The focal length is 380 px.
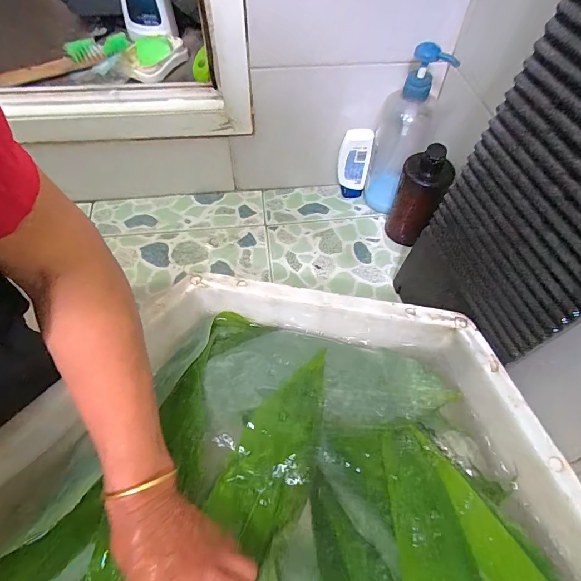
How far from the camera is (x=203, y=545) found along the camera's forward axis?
1.022 ft

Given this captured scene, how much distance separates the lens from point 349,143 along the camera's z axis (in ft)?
2.005

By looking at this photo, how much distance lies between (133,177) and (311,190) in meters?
0.312

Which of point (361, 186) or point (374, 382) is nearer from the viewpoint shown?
point (374, 382)

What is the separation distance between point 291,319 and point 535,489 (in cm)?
29.2

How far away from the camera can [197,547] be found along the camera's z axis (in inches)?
12.12

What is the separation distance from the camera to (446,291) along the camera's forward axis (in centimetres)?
46.2

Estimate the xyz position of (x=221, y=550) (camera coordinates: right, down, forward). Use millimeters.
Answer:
(-57, 215, 315)

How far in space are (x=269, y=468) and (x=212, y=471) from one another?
0.058 metres

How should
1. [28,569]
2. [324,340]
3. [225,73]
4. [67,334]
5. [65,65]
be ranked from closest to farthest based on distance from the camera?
1. [67,334]
2. [28,569]
3. [324,340]
4. [225,73]
5. [65,65]

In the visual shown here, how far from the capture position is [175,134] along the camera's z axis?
602 mm

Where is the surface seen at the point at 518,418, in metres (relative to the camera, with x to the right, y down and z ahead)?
(0.222, 0.124, 0.370)

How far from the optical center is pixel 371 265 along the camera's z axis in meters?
0.618

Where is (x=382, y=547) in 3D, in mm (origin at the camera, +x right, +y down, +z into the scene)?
(87, 243, 360)

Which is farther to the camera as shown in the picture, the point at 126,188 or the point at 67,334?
the point at 126,188

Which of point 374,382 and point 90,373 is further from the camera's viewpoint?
point 374,382

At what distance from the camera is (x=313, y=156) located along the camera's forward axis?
0.652 m

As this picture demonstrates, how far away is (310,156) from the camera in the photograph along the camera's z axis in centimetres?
65.2

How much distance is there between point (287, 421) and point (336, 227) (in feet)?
1.190

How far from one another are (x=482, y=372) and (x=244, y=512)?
0.919ft

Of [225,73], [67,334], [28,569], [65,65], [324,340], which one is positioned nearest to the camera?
[67,334]

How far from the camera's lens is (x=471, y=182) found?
403 millimetres

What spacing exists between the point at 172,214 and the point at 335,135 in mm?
311
